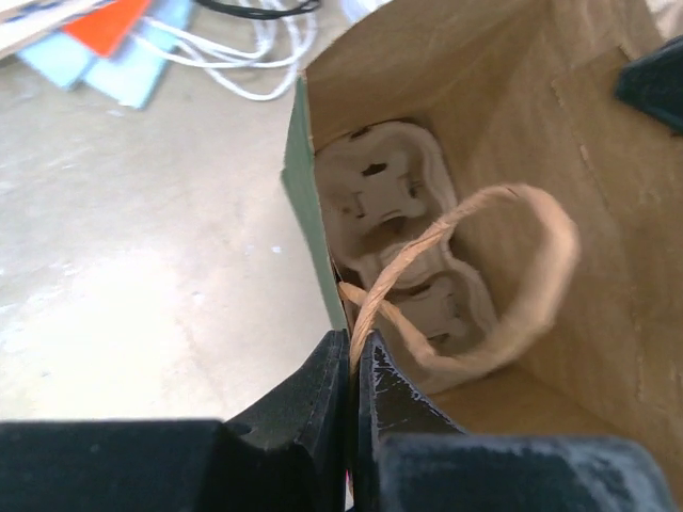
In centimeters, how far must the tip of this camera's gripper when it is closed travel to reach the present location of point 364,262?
22.0

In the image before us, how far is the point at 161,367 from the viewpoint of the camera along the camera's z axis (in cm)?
36.8

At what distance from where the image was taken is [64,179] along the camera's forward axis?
1.154 ft

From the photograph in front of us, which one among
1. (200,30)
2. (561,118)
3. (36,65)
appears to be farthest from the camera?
(200,30)

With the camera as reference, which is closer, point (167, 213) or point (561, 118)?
point (561, 118)

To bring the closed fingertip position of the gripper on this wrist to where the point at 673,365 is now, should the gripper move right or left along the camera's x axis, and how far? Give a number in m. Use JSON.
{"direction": "right", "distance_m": 0.129}

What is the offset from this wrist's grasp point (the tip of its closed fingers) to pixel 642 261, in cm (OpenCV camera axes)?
(11.9, -2.4, 2.9)

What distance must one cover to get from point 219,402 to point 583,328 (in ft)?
0.92

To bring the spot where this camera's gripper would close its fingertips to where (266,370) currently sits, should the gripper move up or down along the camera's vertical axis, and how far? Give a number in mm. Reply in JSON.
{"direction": "down", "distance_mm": 69}

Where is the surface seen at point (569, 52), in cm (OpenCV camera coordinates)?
(9.3, -8.3, 17.9)

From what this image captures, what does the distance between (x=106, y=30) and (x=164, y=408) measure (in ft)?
0.92

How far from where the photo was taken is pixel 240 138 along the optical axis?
0.38 meters

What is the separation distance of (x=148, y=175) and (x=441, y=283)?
24.1cm

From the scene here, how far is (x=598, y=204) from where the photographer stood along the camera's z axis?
192 mm

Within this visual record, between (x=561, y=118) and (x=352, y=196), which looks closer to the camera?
(x=561, y=118)

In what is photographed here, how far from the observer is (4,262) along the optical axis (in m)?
0.34

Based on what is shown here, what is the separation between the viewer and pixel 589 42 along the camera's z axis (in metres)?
0.17

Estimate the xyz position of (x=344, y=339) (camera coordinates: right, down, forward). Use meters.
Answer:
(0.001, 0.023, 0.129)

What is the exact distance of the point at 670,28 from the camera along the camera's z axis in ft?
1.26

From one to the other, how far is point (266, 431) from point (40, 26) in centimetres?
36.4

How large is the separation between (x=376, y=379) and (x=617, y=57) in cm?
14.8

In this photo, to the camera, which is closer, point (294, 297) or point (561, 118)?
point (561, 118)

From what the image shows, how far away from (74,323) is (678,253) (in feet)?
1.25

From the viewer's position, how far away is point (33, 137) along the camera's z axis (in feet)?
1.14

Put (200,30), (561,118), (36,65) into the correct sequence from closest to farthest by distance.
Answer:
(561,118), (36,65), (200,30)

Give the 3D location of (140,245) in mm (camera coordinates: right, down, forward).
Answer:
(-153, -8, 363)

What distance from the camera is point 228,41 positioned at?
0.37m
